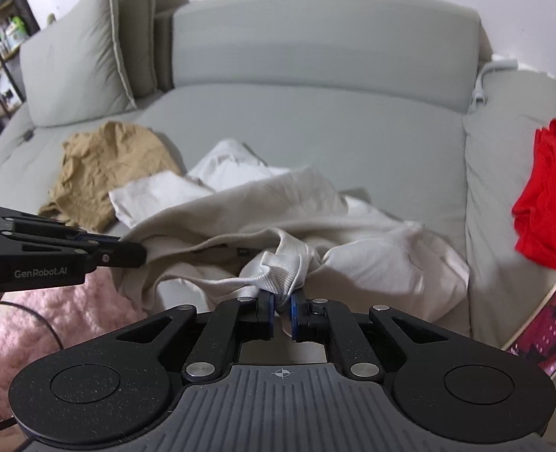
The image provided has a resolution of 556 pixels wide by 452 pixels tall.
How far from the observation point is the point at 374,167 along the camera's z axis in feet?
1.423

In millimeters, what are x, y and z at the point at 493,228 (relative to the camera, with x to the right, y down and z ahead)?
(319, 2, 327)

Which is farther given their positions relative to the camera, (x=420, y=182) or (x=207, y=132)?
(x=207, y=132)

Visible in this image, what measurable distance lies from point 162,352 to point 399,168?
448 millimetres

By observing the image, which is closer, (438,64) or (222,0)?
(438,64)

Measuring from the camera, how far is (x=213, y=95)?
0.673 metres

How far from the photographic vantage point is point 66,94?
2.323 ft

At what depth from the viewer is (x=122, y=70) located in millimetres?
663

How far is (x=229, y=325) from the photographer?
0.078 m

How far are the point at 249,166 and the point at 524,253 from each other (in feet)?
1.446

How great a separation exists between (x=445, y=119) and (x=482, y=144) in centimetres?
11.7

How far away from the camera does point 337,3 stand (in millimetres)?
502

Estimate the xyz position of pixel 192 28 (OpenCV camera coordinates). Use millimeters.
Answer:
(-267, -611, 681)

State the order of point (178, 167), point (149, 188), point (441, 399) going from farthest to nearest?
point (178, 167), point (149, 188), point (441, 399)

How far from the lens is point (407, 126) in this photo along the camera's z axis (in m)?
0.490

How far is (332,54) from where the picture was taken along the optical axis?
0.583 m

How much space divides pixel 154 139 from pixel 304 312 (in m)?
0.543

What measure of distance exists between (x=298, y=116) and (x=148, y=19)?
2.111 ft

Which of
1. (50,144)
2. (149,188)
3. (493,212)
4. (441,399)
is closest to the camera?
(441,399)

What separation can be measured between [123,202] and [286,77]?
512 mm

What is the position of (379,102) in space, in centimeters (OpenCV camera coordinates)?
(22.1, -27.4, 54.8)

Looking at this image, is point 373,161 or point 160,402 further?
point 373,161

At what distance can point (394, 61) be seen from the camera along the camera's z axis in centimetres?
52.9
